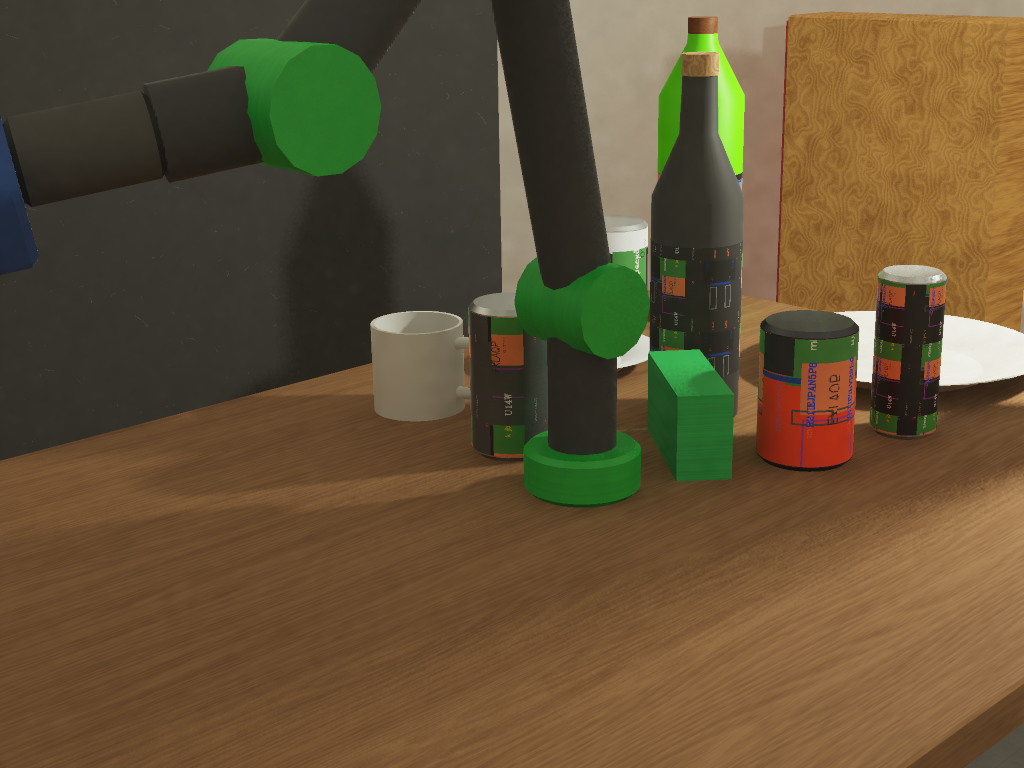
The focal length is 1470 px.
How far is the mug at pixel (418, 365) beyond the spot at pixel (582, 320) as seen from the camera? 22.8 centimeters
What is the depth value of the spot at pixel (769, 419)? 111.7 centimeters
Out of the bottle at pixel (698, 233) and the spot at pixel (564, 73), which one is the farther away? the bottle at pixel (698, 233)
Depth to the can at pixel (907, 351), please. 115.6 centimeters
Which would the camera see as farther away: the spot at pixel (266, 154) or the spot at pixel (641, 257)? the spot at pixel (641, 257)
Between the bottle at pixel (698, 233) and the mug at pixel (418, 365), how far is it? 25.7 centimeters
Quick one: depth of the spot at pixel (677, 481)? 110.0 centimeters
